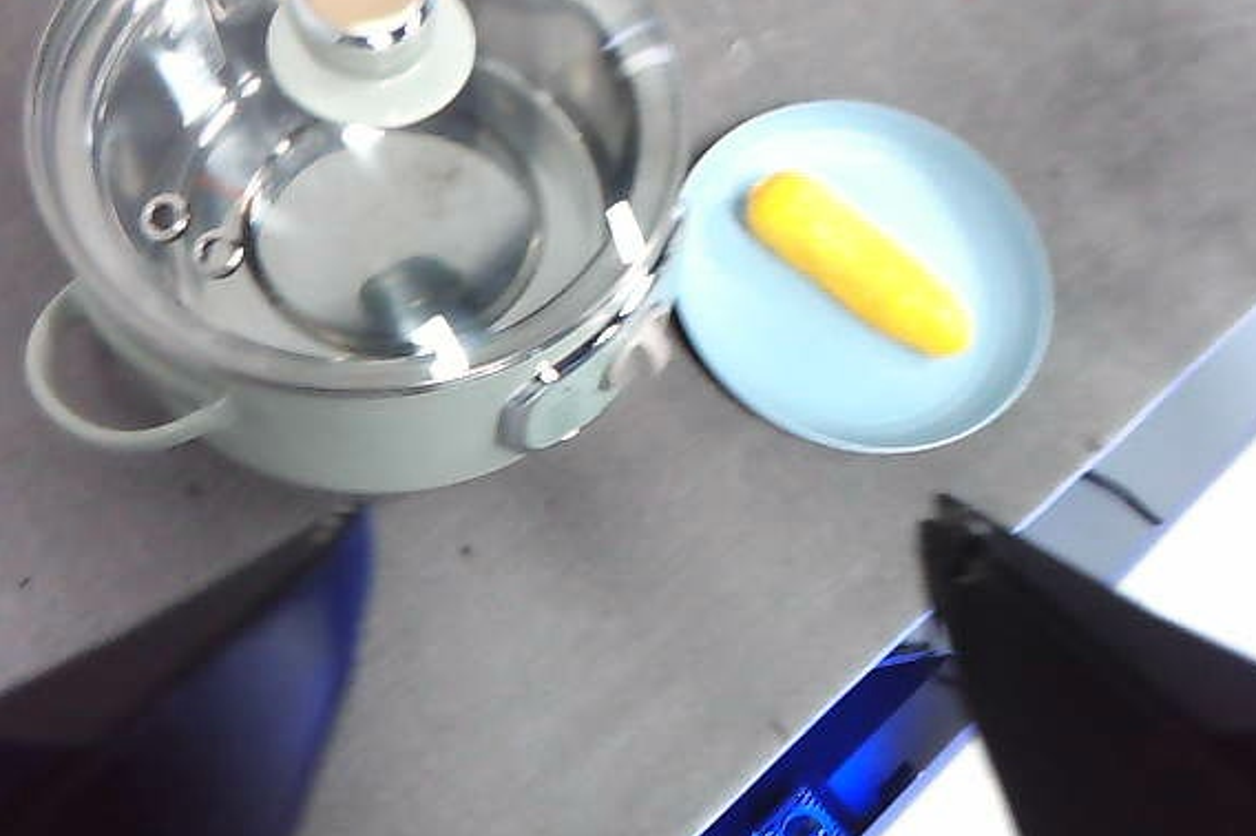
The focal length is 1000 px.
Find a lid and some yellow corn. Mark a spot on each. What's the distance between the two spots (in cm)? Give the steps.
Lid: pixel (394, 228), depth ~ 46.6 cm
Yellow corn: pixel (797, 215), depth ~ 50.9 cm
Difference in the image plane ~ 19.3 cm
Depth difference = 50.9 - 46.6 = 4.3 cm
Distance = sqrt(difference in the image plane**2 + depth difference**2) = sqrt(19.3**2 + 4.3**2) = 19.8 cm
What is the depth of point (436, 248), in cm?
46.6
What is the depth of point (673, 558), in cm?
46.2
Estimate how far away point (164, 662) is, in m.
0.088
